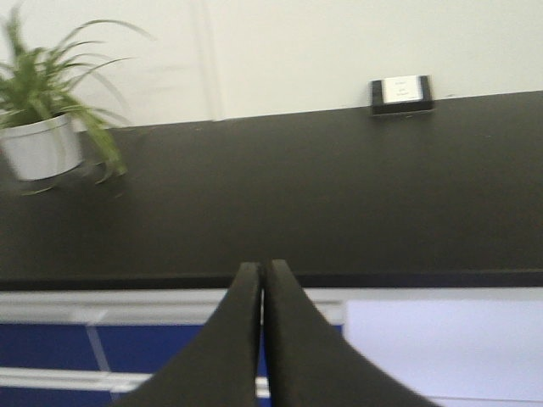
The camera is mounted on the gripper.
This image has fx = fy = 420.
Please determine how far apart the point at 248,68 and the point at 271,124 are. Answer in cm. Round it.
approximately 18 cm
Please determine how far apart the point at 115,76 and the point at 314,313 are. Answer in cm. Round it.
approximately 127 cm
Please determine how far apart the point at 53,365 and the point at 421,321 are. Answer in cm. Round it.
approximately 57 cm
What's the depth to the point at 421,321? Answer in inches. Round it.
approximately 21 in
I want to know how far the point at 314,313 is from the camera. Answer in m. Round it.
approximately 0.09 m
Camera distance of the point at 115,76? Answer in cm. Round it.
approximately 123 cm
